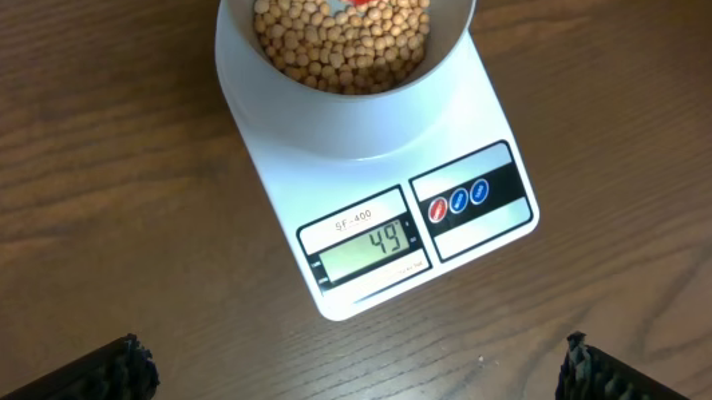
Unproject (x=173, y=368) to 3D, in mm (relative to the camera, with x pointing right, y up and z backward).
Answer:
(-109, -101, -255)

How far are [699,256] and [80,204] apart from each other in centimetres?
41.1

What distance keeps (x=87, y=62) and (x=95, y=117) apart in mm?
34

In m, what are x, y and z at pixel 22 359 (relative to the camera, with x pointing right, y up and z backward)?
(-0.193, -0.092, -0.246)

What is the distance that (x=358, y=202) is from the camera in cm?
25.5

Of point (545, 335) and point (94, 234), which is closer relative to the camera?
point (94, 234)

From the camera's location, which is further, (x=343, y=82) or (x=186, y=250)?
(x=186, y=250)

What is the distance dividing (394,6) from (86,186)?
0.679ft

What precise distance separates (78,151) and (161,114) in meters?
0.053

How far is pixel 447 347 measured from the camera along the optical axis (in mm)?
276

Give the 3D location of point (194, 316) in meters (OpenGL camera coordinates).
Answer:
(-0.097, -0.070, -0.260)

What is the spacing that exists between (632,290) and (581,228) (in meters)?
0.057

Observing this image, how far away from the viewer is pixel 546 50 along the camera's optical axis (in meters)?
0.301

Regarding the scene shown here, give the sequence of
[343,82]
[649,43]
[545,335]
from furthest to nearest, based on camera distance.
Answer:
[649,43] > [545,335] > [343,82]

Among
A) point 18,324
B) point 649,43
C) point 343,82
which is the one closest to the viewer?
point 343,82

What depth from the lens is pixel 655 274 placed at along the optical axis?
11.70 inches

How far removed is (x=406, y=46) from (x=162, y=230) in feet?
0.582

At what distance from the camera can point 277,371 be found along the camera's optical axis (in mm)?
263

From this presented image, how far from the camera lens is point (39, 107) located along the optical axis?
0.850ft

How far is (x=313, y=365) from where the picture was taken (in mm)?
265

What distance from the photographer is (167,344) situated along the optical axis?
0.256 metres

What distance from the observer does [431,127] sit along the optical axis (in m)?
0.256

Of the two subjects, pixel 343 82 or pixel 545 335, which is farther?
pixel 545 335
